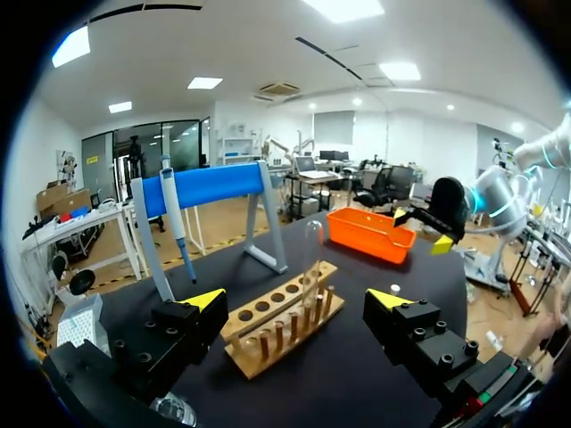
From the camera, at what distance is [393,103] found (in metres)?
3.500

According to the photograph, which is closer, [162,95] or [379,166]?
[162,95]

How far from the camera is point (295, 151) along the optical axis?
337.5 cm

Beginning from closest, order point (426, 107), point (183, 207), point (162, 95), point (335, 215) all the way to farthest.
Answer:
point (183, 207), point (335, 215), point (162, 95), point (426, 107)

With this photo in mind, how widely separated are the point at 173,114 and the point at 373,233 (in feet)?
19.783

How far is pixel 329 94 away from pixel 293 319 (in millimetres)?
4573

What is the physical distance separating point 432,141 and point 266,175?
5.092 metres

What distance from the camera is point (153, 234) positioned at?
2.363m

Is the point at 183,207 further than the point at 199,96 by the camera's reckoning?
No

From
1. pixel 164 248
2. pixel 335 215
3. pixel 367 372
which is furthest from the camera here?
pixel 164 248

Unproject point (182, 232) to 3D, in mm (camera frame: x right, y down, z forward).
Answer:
(-186, 15, 273)

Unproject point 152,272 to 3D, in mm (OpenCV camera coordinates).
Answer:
(-247, 85, 252)

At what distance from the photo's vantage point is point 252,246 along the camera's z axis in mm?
562

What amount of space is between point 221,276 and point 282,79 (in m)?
3.926

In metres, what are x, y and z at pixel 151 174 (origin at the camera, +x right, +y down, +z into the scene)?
(-4.140, -1.414, 4.168)

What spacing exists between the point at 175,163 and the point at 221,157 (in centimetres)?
176.2

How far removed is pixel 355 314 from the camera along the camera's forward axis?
339mm

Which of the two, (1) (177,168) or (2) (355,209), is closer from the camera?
(2) (355,209)

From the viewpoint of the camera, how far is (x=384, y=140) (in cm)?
453.8

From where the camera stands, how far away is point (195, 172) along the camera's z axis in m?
0.313

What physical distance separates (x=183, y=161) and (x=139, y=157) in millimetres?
3082

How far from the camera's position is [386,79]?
2433 millimetres

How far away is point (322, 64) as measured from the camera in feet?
7.389
